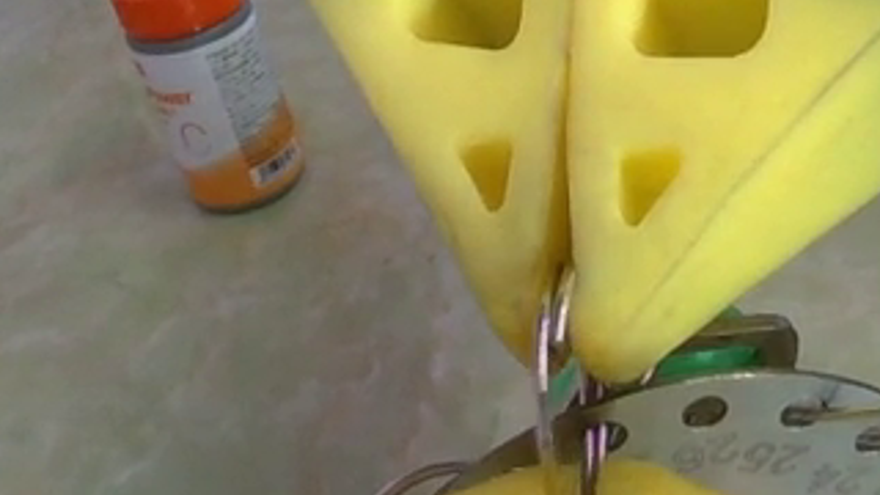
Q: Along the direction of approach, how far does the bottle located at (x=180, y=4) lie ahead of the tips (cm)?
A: around 32.3 cm
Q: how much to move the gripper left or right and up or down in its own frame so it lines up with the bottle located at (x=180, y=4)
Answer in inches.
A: left 6.4 in, down 3.9 in
